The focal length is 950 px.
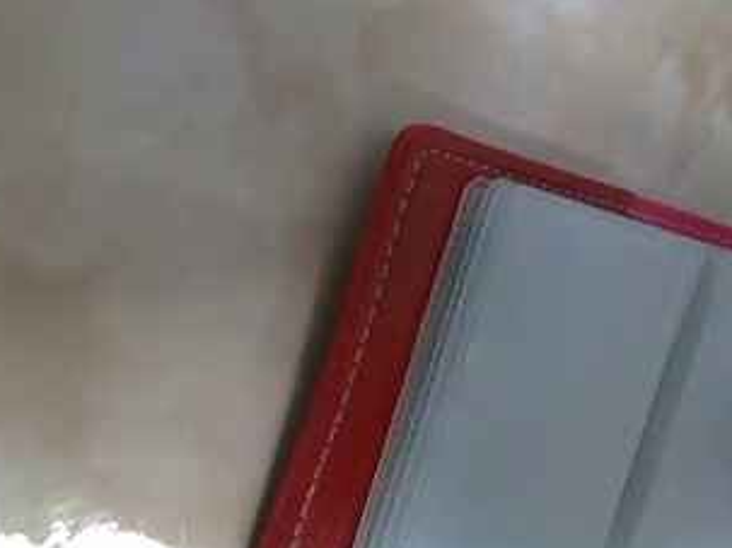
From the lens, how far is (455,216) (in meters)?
0.133

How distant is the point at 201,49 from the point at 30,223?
28 mm

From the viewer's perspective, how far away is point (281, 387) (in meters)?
0.132

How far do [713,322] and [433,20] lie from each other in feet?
0.292

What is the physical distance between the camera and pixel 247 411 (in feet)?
0.422

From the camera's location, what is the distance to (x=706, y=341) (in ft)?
0.609

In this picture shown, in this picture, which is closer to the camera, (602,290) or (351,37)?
(351,37)

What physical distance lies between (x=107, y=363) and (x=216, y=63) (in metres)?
0.038

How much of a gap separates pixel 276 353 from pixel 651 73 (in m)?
0.086

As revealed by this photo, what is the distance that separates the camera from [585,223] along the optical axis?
0.151m

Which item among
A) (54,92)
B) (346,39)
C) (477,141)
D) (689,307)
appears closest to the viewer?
(54,92)

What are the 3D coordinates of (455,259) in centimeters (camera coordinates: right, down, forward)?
(1.2, -0.2, 13.5)

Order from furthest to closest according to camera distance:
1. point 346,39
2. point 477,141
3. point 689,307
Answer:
point 689,307 > point 477,141 > point 346,39

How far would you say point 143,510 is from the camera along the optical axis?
122mm

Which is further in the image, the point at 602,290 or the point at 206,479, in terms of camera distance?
the point at 602,290

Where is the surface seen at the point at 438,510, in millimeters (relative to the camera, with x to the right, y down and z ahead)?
(11, 36, 146)

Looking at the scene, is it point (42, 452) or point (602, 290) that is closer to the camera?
point (42, 452)

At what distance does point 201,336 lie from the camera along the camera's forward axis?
0.120m

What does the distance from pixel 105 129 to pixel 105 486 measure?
0.045m

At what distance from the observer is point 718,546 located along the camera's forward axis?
0.212m

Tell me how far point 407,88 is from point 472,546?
0.074 meters

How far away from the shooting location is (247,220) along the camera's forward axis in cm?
12.0

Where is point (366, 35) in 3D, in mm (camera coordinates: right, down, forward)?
(0, -31, 125)
